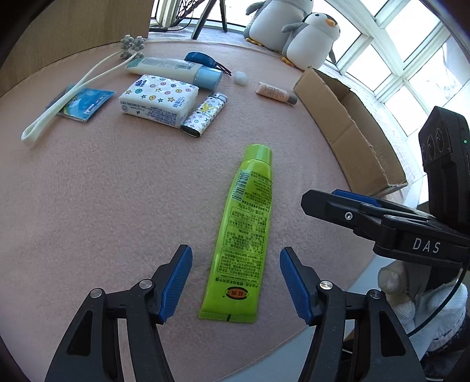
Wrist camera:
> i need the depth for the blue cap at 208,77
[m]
roughly 0.190 metres
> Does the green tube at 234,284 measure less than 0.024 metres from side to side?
no
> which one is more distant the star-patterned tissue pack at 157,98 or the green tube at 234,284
the star-patterned tissue pack
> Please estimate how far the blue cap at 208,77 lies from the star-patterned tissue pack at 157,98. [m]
roughly 0.083 metres
